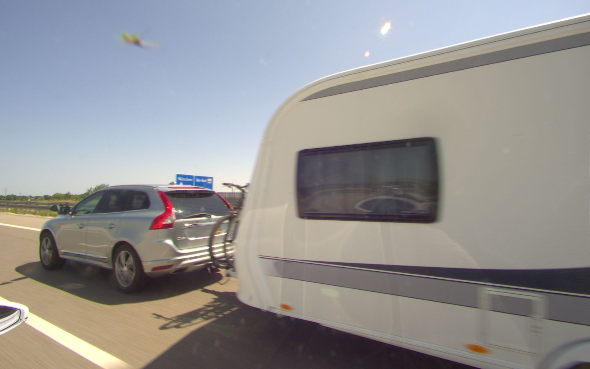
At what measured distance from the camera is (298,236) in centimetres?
311

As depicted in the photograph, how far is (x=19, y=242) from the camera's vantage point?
9395 mm

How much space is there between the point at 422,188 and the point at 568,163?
0.84 meters

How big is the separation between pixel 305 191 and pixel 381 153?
4.46ft

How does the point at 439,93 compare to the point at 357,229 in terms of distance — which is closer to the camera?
the point at 439,93

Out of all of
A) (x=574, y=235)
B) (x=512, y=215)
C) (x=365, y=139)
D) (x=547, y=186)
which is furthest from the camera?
(x=365, y=139)

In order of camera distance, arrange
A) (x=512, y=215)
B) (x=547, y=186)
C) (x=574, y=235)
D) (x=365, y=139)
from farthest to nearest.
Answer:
(x=365, y=139), (x=512, y=215), (x=547, y=186), (x=574, y=235)

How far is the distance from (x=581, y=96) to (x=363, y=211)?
1468 millimetres

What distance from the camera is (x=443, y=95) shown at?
215 cm

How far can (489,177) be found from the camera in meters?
2.08

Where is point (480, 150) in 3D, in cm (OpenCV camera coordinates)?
(129, -27, 210)

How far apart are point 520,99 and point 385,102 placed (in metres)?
0.85

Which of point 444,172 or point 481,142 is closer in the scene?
point 481,142

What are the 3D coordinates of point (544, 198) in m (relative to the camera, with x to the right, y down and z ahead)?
(1.59, 0.05, 1.92)

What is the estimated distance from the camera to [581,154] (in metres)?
1.73

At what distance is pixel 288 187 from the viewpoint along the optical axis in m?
3.48

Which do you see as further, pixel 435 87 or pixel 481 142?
pixel 435 87

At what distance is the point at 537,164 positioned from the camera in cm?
192

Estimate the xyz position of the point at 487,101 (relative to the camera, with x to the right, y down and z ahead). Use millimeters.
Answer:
(1282, -568, 2010)

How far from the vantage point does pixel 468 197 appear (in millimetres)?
2135

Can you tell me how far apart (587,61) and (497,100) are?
0.46 metres

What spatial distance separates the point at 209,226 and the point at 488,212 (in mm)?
2983

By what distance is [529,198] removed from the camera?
77.6 inches
